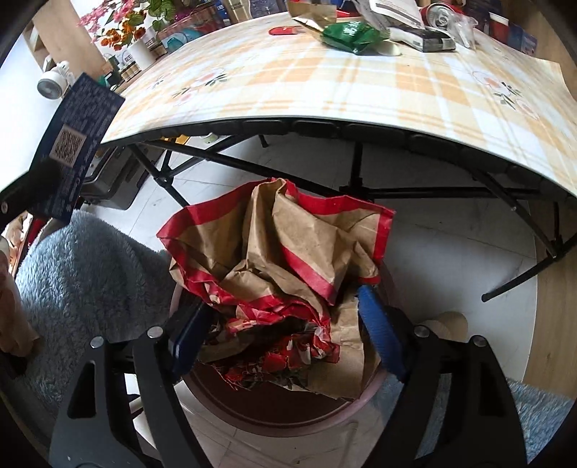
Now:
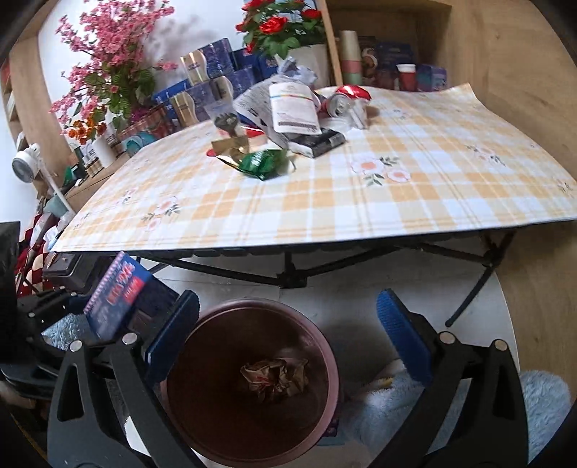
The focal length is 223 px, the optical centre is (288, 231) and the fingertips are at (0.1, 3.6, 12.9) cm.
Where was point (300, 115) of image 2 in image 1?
[402, 5]
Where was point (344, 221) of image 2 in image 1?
[491, 131]
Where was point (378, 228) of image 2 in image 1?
[530, 158]
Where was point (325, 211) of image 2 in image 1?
[461, 108]
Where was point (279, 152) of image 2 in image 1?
[378, 32]
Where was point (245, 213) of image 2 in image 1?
[335, 80]
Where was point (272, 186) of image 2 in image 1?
[373, 62]
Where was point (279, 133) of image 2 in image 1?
[377, 14]
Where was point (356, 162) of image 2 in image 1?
[477, 73]
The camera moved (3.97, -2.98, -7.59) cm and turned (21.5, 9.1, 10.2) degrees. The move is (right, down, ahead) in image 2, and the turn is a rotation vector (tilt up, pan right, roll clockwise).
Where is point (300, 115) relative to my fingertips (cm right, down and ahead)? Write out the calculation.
Match in image 1: (402, 5)
Lens distortion: too large to triangulate
Depth ≈ 29.1 cm
Right of the camera ≈ 1.7 cm
Down from the camera ≈ -16.7 cm
Offset = (right, down, depth) - fingertips = (1.7, -16.7, 29.1) - (0.1, 3.6, 12.9) = (1.6, -20.3, 16.2) cm
Would the fingertips close on that exact spot? no
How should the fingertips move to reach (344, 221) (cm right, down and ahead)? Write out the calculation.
Match in image 1: (491, 131)
Lens distortion: too large to triangulate
Depth ≈ 18.0 cm
Right of the camera = (x - centre x) · depth / focal length = (344 - 288) · 18.0 / 223 = 4.5 cm
Down from the camera = (y - centre y) · depth / focal length = (221 - 231) · 18.0 / 223 = -0.8 cm
Offset = (right, down, depth) - fingertips = (4.5, -0.8, 18.0) - (0.1, 3.6, 12.9) = (4.4, -4.4, 5.1) cm
Would the fingertips close on that exact spot? no
